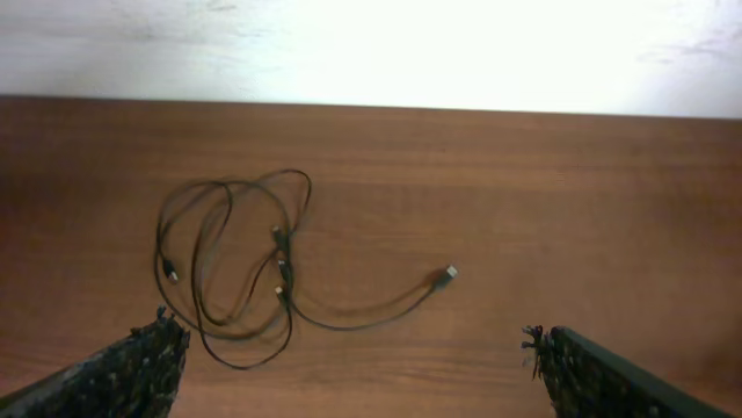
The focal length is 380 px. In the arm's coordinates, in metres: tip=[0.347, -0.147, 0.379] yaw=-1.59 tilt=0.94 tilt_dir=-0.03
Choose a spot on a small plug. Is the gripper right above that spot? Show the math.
Small plug: pixel (449, 273)
Spot straight below the gripper: (361, 391)
Error right in the image ≈ 0.113 m
Error up in the image ≈ 0.143 m
Image right, in the arm's axes = (cos(yaw), sin(yaw)) = (cos(-1.59), sin(-1.59)) = (-0.019, -1.000)
Image up, in the arm's axes = (-sin(yaw), cos(yaw)) = (1.000, -0.019)
Move = error right × image right + error up × image up = 0.113 × (-0.019, -1.000) + 0.143 × (1.000, -0.019) = (0.141, -0.116) m
New position = tip + move = (0.347, -0.147) + (0.141, -0.116) = (0.488, -0.263) m
Length of the move = √(0.141² + (-0.116)²) = 0.183 m
Lined up (within 0.02 m)? 0.183 ≥ 0.02, so no
